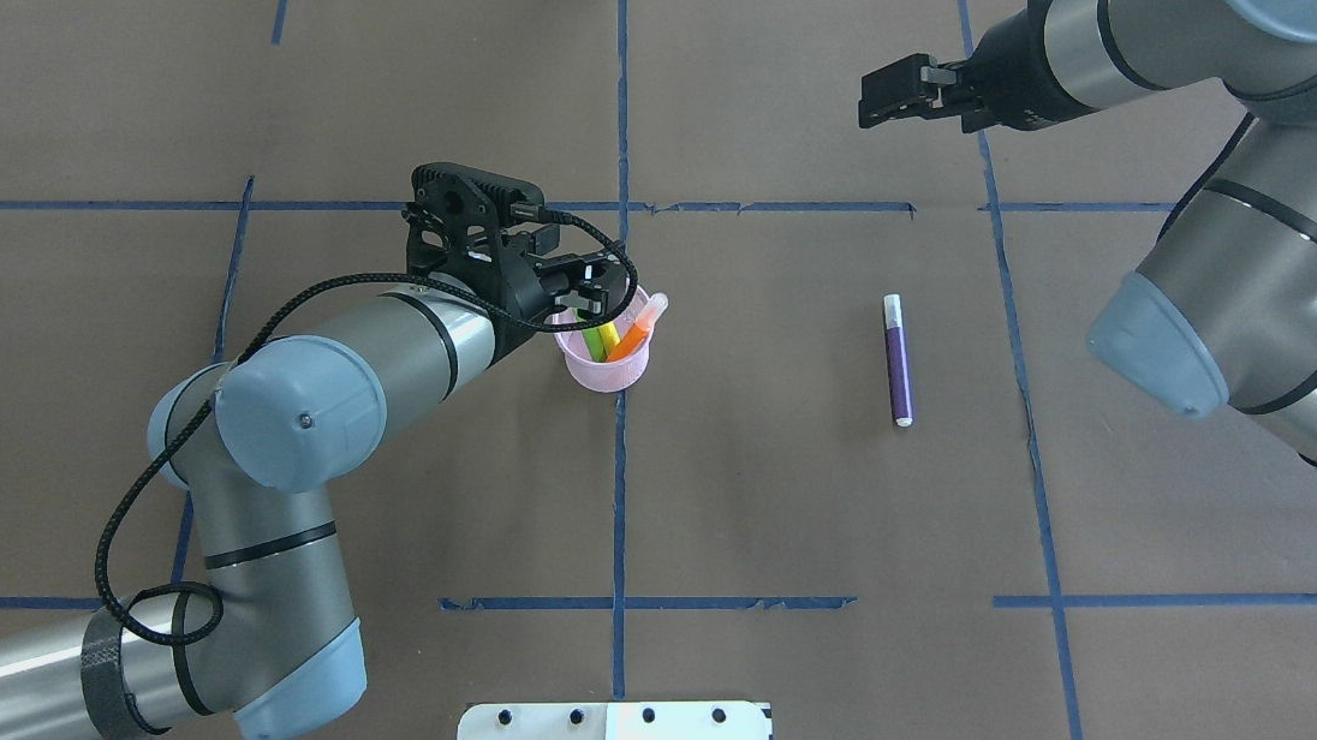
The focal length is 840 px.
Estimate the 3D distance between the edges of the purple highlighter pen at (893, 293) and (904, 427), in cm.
13.6
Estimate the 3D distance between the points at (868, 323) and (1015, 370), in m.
0.150
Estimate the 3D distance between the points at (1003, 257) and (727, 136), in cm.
32.0
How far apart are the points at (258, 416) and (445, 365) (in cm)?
10.6
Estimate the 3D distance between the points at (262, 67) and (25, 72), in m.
0.261
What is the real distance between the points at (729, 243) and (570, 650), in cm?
42.8
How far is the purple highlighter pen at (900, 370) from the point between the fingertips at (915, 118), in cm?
27.6
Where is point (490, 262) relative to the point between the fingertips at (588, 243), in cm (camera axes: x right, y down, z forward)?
-5.0, 2.5, -17.3
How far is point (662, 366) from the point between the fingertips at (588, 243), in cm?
18.7
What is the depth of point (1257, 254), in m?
0.411
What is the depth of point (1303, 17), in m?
0.357
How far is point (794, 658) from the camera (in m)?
0.740
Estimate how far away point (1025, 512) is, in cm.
78.9
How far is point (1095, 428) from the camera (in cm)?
81.8
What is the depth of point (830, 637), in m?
0.749
